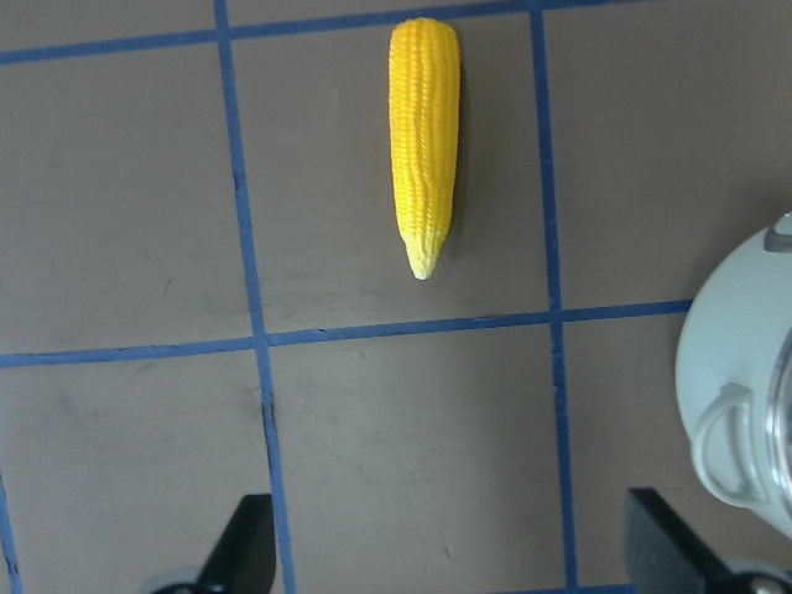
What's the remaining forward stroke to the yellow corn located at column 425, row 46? 25.6 cm
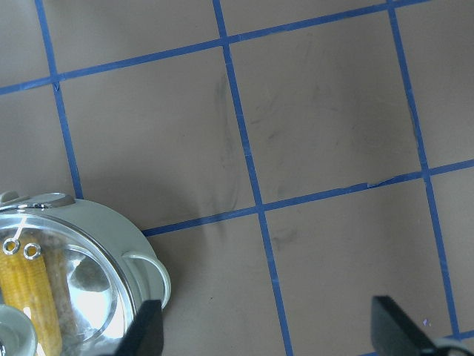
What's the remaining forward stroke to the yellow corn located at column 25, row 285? 24.0 cm
